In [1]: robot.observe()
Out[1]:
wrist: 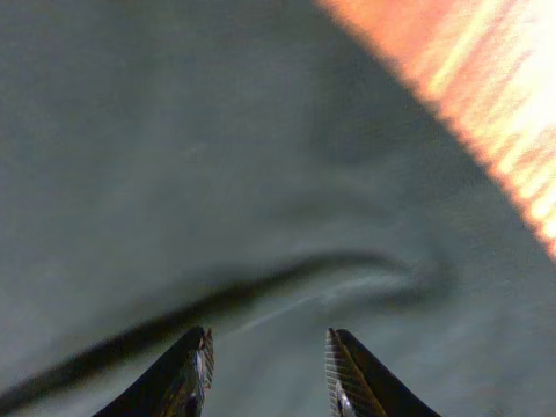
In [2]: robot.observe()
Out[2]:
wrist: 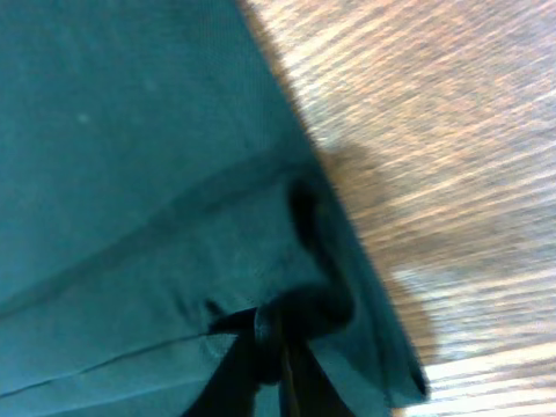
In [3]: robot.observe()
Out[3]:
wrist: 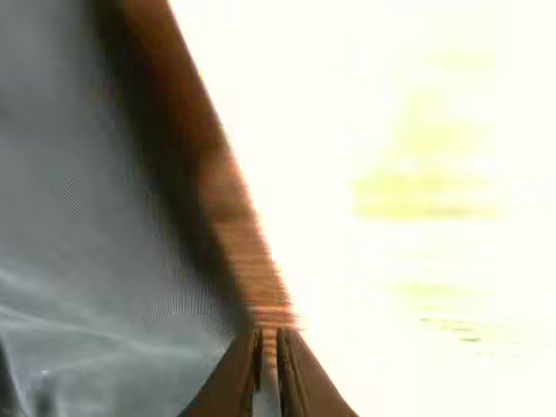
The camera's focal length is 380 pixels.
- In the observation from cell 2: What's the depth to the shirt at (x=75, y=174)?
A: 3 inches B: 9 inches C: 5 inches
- C: 5 inches
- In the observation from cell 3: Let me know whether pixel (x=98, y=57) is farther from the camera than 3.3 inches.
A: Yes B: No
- A: Yes
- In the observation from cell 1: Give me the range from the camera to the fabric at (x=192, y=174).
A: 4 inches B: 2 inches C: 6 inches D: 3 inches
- C: 6 inches
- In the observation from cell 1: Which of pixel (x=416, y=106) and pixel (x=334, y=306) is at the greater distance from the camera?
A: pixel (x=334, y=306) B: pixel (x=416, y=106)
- A: pixel (x=334, y=306)
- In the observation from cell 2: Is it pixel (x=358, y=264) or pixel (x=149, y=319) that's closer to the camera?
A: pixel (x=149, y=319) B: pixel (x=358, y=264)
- B: pixel (x=358, y=264)
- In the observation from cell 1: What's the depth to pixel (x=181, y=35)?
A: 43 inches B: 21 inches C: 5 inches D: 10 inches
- C: 5 inches
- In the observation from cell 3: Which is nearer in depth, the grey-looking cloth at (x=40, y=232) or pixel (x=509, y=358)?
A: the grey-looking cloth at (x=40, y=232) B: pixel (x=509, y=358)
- B: pixel (x=509, y=358)
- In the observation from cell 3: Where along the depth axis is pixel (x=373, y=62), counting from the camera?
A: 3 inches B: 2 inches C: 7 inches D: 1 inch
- A: 3 inches
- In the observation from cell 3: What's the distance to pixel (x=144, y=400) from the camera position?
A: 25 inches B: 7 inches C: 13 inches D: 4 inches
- B: 7 inches
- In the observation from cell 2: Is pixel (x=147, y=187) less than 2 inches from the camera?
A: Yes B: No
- B: No
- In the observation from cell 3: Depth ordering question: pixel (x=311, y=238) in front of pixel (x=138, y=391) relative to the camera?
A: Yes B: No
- A: Yes
